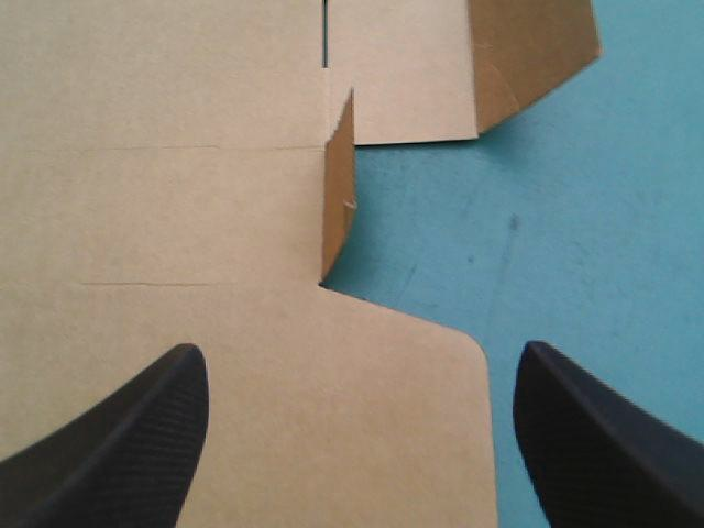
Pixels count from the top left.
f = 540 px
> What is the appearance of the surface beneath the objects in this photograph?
The surface is blue-green and bears a few dark marks.
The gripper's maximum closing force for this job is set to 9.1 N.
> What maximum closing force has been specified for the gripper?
The specified maximum closing force is 9.1 N.
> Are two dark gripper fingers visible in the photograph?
Yes, two are visible.
> Quick one: depth of the surface at (277, 129)? Answer in centimetres. No need to be exact. Don't use digits.
Thirty-eight centimetres
> Tell me by how much the surface at (301, 312) is farther from the camera than the surface at (174, 378). Answer in centimetres. No need to be exact. Don't use digits.
Twenty-four centimetres
> What's the camera's distance to the surface at (681, 135)? Answer in centimetres. No need to be exact. Don't use digits.
Thirty-six centimetres
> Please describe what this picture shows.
The picture shows a partly unfolded piece of brown cardboard with creases and raised flaps on a blue-green surface, with two dark gripper fingers at the lower edge.
